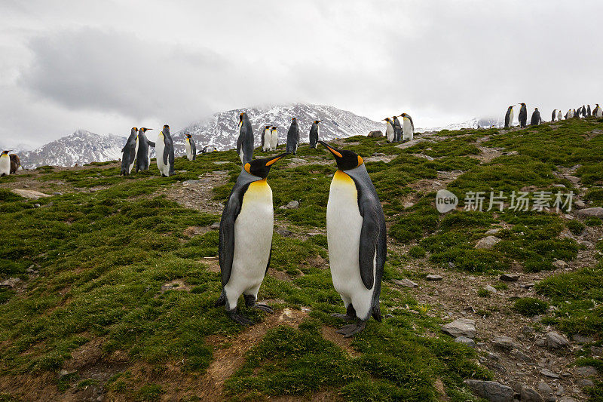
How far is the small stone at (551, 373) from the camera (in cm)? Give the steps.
Endpoints: (541, 369), (559, 377)
Real span ≈ 29.3 cm
Span in pixels = sqrt((559 - 541)^2 + (377 - 369)^2) = 20 px
Focal length ≈ 330 px
Distance from the camera = focal length * real span / span in pixels = 330 * 29.3 / 20 = 483.4 cm
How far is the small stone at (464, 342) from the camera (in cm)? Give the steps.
Endpoints: (455, 338), (475, 344)
Real span ≈ 33.7 cm
Span in pixels = sqrt((475 - 455)^2 + (344 - 338)^2) = 21 px
Distance from the camera = focal length * real span / span in pixels = 330 * 33.7 / 21 = 529.6 cm
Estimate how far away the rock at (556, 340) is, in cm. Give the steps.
Endpoints: (546, 341), (568, 341)
Real span ≈ 36.7 cm
Span in pixels = 568 - 546 = 22 px
Distance from the camera = focal length * real span / span in pixels = 330 * 36.7 / 22 = 550.5 cm
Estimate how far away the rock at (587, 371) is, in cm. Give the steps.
Endpoints: (575, 372), (597, 371)
Real span ≈ 30.5 cm
Span in pixels = sqrt((597 - 575)^2 + (372 - 371)^2) = 22 px
Distance from the camera = focal length * real span / span in pixels = 330 * 30.5 / 22 = 457.5 cm
